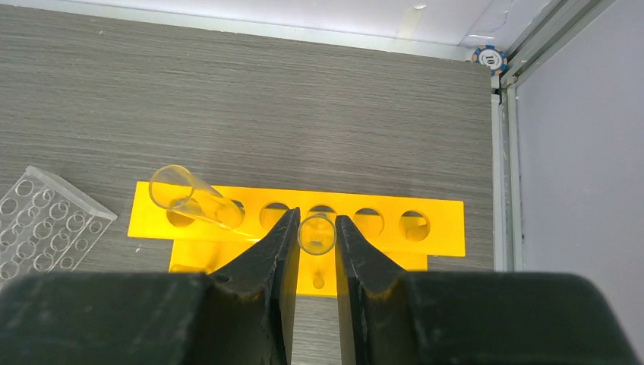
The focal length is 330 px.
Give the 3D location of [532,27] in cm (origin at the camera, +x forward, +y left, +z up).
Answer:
(34.4, -22.1, 16.5)

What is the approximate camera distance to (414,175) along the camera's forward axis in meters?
0.331

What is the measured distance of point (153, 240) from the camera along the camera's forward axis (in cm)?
30.5

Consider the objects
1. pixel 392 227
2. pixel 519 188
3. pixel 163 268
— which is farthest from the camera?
pixel 519 188

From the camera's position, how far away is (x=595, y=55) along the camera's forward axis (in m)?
0.287

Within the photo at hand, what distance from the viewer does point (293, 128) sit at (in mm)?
339

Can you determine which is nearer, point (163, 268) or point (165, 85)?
point (163, 268)

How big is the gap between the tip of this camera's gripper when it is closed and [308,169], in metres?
0.182

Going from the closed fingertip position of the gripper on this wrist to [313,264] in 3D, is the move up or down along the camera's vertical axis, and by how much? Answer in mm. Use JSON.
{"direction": "down", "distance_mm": 54}

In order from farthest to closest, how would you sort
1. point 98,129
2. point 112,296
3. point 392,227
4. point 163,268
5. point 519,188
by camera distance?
point 519,188 > point 98,129 > point 163,268 > point 392,227 > point 112,296

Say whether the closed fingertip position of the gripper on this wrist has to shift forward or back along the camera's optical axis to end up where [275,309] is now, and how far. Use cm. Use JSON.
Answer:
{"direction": "back", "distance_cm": 6.1}

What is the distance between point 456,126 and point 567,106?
102 millimetres

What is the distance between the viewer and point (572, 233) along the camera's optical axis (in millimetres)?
293

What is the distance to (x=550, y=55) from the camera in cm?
34.4

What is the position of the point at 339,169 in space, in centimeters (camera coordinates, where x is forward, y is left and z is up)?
(33.0, -1.6, 1.4)

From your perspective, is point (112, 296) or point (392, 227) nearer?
point (112, 296)

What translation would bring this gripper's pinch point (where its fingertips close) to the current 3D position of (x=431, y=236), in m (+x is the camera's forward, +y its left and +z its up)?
(0.074, -0.077, -0.019)

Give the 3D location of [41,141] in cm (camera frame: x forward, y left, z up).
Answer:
(32.6, 28.4, 4.3)

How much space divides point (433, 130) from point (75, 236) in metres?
0.347

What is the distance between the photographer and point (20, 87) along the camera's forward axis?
0.341m

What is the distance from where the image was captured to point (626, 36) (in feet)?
0.849

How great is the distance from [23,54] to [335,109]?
341mm

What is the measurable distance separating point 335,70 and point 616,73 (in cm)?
24.6

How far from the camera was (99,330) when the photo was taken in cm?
3.0

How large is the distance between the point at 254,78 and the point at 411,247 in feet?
0.800

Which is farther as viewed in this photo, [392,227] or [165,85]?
[165,85]

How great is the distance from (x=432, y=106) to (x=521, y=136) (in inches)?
4.88
